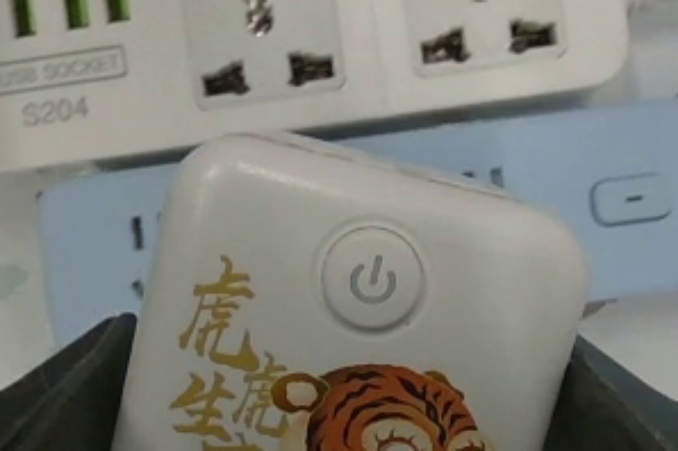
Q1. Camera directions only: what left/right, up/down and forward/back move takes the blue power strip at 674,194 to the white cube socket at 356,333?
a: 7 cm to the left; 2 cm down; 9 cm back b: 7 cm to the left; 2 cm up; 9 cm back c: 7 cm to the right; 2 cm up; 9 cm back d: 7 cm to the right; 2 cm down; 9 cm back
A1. a

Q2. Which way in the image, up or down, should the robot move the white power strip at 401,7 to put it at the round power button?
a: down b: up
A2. a

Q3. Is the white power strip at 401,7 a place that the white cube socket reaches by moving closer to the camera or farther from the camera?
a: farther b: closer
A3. a

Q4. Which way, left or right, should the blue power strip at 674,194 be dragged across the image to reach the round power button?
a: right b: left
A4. b

